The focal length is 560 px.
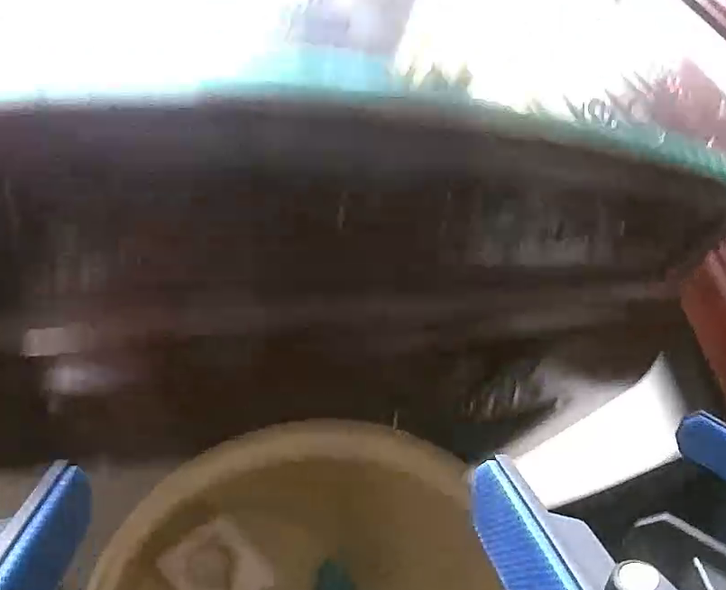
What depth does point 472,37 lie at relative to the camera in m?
0.186

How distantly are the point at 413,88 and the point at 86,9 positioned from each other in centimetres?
9.4

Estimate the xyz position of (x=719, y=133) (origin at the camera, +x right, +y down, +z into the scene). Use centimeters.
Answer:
(20.8, -9.3, 26.2)

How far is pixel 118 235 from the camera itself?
18.7 centimetres

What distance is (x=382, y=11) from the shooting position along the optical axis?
6.79 inches

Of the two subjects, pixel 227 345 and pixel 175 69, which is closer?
pixel 175 69

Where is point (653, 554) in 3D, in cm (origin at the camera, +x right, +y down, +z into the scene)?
(7.5, 6.2, 11.4)

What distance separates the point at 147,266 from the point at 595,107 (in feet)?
0.611

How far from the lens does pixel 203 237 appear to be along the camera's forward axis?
0.668 ft

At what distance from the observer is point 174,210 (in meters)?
0.186

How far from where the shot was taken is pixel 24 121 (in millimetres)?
114

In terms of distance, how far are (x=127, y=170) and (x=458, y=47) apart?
117 millimetres

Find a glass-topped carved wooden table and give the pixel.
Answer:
(190,222)

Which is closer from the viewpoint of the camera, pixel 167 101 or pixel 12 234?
pixel 167 101

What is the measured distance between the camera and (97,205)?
170 millimetres

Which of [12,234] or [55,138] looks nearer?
[55,138]

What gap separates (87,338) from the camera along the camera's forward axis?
8.82 inches

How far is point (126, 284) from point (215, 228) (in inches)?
1.87
